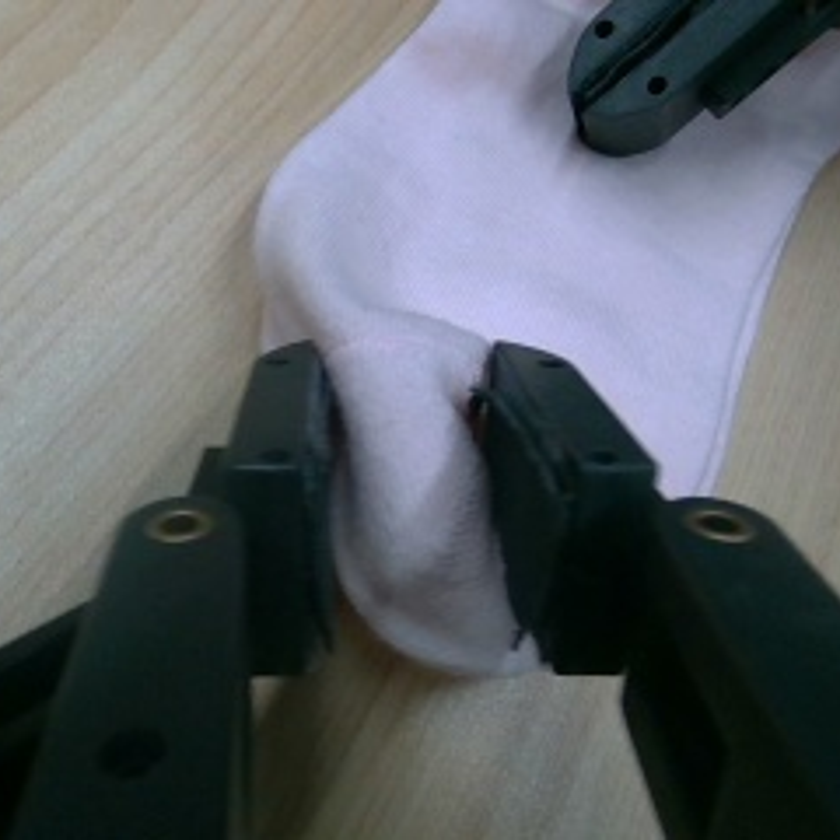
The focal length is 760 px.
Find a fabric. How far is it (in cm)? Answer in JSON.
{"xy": [460, 236], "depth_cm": 12.1}
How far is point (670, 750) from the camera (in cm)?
6.7
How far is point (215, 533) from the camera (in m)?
0.070
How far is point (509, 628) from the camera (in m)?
0.089
